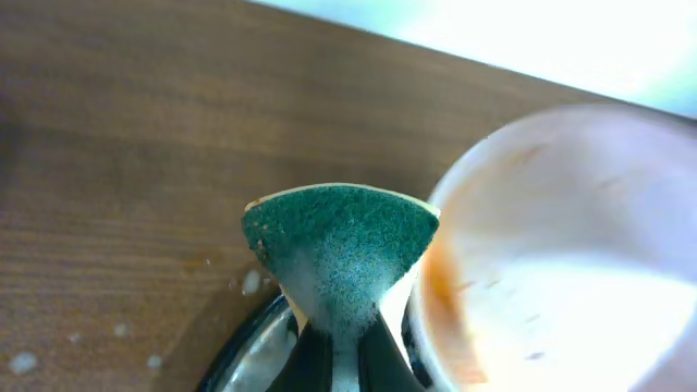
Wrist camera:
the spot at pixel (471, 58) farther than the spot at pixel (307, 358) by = 327 mm
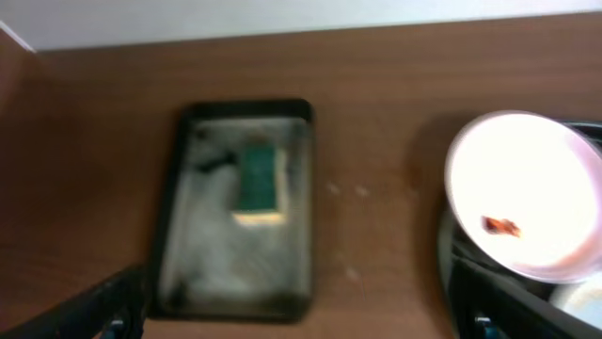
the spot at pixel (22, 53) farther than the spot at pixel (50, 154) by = 93 mm
